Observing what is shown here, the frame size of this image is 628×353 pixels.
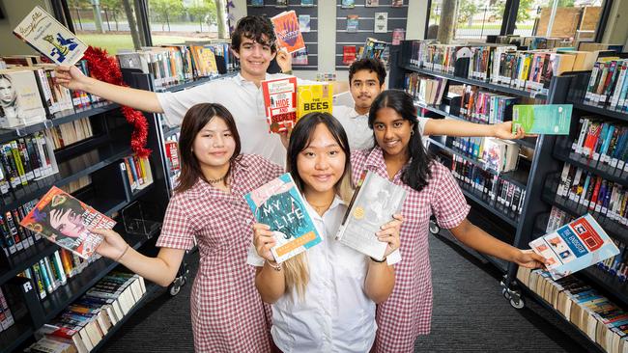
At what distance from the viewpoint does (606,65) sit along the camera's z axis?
2416mm

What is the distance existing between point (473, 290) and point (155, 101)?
297cm

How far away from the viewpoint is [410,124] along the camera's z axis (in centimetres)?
169

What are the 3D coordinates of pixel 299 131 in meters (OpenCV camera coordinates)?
(-0.05, -0.15, 1.25)

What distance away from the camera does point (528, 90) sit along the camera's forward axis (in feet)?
9.55

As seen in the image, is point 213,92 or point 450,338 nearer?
point 213,92

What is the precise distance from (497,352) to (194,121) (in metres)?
2.58

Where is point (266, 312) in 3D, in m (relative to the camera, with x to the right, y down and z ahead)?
(-0.23, 0.65, 1.74)

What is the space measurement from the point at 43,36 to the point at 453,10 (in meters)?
6.17

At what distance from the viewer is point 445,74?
3863mm

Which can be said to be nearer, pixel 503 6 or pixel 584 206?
pixel 584 206

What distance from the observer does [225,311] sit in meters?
1.60

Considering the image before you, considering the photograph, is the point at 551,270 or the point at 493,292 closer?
the point at 551,270

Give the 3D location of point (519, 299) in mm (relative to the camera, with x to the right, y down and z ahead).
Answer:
(1688, 1013, 3025)

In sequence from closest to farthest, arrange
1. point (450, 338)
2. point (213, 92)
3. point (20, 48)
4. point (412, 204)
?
point (412, 204)
point (213, 92)
point (450, 338)
point (20, 48)

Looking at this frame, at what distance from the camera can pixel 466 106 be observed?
375 cm

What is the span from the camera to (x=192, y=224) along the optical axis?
1.49 metres

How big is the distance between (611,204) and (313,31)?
521 centimetres

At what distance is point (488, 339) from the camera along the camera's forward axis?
274cm

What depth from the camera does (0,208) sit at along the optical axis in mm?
1881

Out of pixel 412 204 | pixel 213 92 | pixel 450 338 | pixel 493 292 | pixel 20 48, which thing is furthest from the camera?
pixel 20 48

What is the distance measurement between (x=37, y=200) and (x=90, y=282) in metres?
0.66

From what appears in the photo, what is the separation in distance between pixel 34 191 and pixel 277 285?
1733 millimetres
